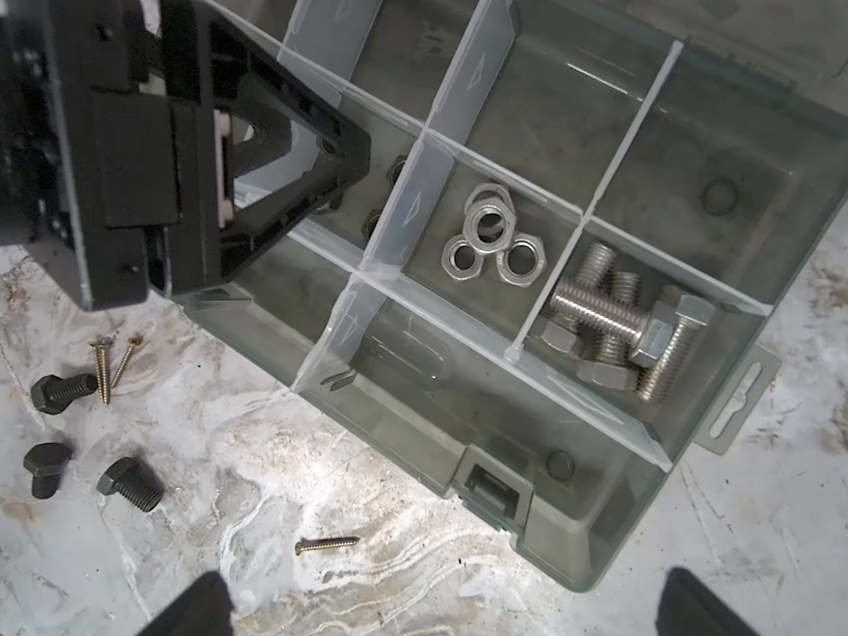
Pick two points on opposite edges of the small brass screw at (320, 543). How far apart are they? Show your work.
Real span ≈ 4.0 cm
Edges: (294, 548), (357, 537)
Apparent span = √((357 - 294)² + (548 - 537)²) = 64 px
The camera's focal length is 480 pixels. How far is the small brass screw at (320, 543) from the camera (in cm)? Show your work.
Depth = focal length × real span / apparent span = 480 × 4.0 / 64 = 30.0 cm
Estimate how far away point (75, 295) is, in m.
0.11
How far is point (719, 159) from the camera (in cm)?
21.6
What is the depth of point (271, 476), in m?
0.29
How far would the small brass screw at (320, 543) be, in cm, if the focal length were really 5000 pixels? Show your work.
Depth = focal length × real span / apparent span = 5000 × 4.0 / 64 = 312.5 cm
